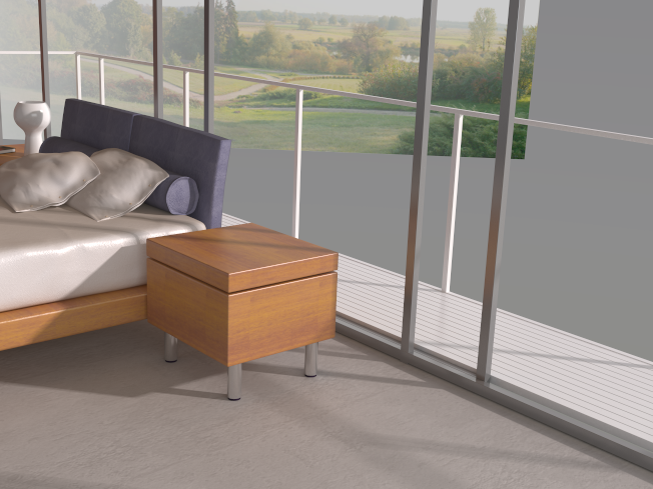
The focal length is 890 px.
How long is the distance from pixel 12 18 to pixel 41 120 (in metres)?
19.8

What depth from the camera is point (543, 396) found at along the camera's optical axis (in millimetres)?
3598

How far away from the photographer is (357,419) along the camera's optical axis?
11.5 ft

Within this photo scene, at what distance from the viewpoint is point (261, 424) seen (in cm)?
344

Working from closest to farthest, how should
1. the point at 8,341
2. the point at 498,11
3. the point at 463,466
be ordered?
the point at 463,466
the point at 8,341
the point at 498,11

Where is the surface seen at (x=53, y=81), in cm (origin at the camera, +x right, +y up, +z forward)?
(-728, 436, 2403)

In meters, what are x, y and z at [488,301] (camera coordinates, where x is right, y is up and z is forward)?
(0.68, -0.24, 3.69)

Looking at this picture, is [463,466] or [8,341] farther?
[8,341]

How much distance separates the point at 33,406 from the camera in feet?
11.6

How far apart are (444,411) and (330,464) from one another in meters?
0.65

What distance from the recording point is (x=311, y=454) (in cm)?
323

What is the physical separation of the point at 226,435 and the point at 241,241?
910mm

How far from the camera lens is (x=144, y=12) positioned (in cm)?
2360

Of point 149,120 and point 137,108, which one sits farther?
point 137,108

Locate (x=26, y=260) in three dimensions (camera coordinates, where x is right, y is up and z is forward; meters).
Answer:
(-1.21, -0.07, 3.65)

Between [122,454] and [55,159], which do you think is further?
[55,159]

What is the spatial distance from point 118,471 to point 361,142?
21.9 metres

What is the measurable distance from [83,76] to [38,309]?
21.5 meters

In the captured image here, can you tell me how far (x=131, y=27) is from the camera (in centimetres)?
2370

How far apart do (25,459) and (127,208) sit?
1.43 m

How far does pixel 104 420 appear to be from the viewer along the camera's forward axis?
11.3ft

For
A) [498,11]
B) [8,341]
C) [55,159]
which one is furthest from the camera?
[498,11]

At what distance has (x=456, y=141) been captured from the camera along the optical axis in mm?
4669
